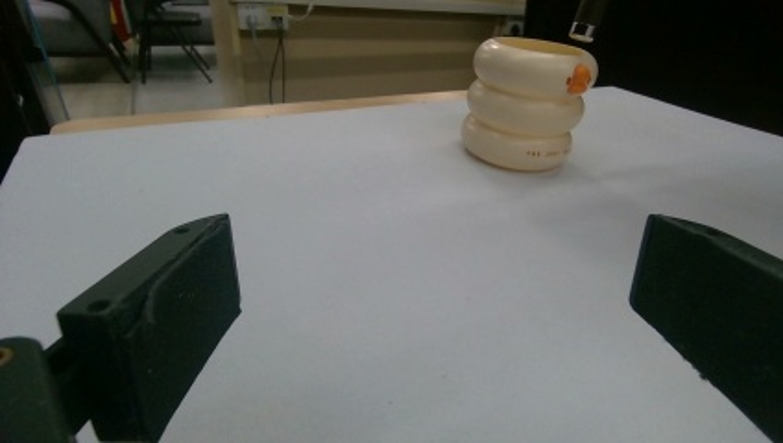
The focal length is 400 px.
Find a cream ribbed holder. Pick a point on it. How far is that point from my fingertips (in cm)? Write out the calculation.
Where the fingertips would meet: at (427, 229), depth ≈ 11.2 cm
Cream ribbed holder: at (536, 74), depth ≈ 30.9 cm
Forward = object depth − fingertip depth = 30.9 − 11.2 = 19.7 cm
Right of the fingertips ≈ 10.2 cm
Down from the fingertips ≈ -11.6 cm
Distance = √(forward² + right² + down²) = √(19.7² + 10.2² + (-11.6)²) = 25.0 cm
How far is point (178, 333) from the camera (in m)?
0.070
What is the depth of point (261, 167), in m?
0.324
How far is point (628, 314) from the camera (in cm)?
21.3
